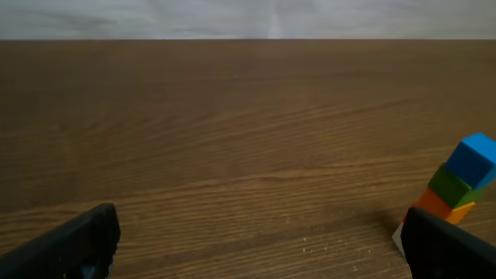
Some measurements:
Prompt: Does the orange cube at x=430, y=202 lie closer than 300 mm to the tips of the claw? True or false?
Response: true

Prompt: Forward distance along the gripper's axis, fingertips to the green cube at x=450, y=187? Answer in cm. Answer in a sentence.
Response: Moving straight along its axis, the tool tip reaches the level of the green cube at x=450, y=187 after 12.3 cm.

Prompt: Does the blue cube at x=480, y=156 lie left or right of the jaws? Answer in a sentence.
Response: Relative to the end effector, the blue cube at x=480, y=156 falls on the right.

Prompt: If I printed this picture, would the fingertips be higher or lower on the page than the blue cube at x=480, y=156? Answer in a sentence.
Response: In the picture, the fingertips appear lower than the blue cube at x=480, y=156.

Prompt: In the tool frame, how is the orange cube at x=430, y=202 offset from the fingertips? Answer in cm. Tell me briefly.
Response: Go 14.3 cm right, 10.7 cm down and 13.3 cm forward.

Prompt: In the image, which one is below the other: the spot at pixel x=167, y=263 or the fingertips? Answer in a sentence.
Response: In the image, the spot at pixel x=167, y=263 is below the fingertips.

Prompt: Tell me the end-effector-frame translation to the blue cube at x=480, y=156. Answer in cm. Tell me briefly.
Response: Move 15.3 cm right, 4.6 cm down and 11.4 cm forward.

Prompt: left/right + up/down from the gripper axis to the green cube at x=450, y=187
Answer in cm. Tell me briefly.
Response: It's 14.7 cm right and 8.2 cm down.

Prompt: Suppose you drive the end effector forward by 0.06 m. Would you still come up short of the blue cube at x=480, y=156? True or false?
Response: true

